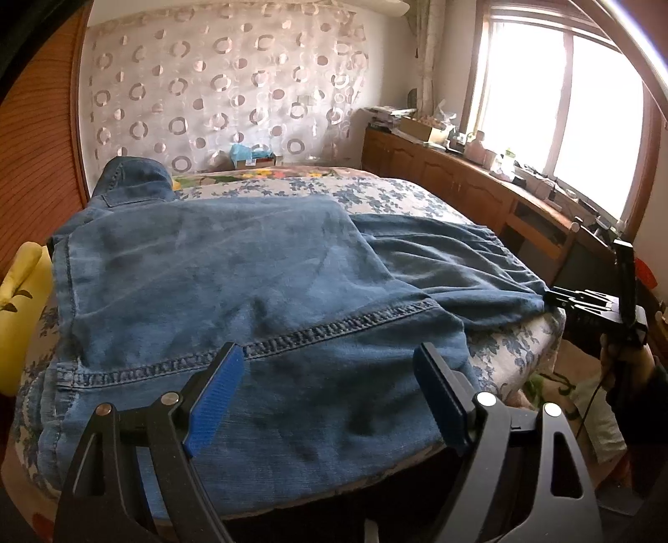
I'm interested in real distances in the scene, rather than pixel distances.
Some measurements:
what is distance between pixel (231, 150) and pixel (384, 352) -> Roughly 1.992 meters
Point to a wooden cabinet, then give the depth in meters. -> (472, 188), 1.256 meters
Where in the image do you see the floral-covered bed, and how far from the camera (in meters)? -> (514, 351), 0.204 meters
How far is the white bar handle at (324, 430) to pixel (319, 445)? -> There isn't a white bar handle in this view.
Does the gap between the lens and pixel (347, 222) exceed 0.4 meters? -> No
